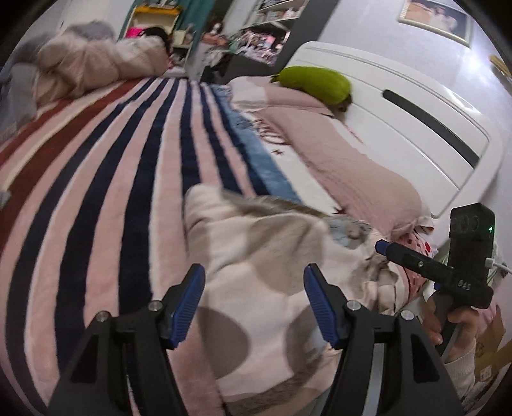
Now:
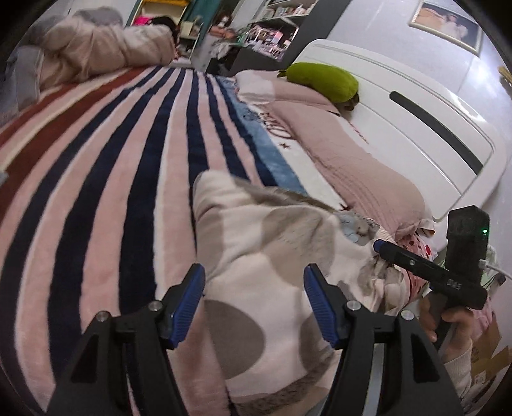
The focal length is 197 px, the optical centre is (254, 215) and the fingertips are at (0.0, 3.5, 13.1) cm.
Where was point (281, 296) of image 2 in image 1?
[266, 302]
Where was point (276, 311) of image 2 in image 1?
[261, 316]
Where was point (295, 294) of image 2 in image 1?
[281, 300]
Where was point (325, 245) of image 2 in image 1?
[312, 251]
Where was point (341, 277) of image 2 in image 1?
[332, 281]
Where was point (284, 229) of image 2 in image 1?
[269, 239]
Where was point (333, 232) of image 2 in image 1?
[322, 238]
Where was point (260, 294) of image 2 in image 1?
[245, 300]
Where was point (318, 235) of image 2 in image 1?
[305, 241]
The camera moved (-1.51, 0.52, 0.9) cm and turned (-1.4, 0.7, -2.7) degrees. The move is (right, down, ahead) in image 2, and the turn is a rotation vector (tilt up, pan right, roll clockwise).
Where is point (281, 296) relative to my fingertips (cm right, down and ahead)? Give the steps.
In image 1: (266, 302)
Lens distortion: too large to triangulate
Estimated depth ≈ 12.9 cm
Right of the camera ≈ 1.9 cm
Down from the camera ≈ 5.7 cm
From the fingertips = (right, down, depth) - fingertips = (1.9, 5.7, 12.9) - (0.0, 3.5, 13.1) = (1.9, 2.2, -0.2) cm
Between the fingers? no
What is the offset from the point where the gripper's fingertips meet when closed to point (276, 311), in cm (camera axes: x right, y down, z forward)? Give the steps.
In image 1: (261, 316)
Lens distortion: too large to triangulate
Estimated depth ≈ 12.1 cm
Right of the camera ≈ 1.5 cm
Down from the camera ≈ 6.5 cm
From the fingertips = (right, down, depth) - fingertips = (1.5, 6.5, 12.1) - (0.0, 3.5, 13.1) = (1.5, 3.0, -1.0) cm
Between the fingers? no
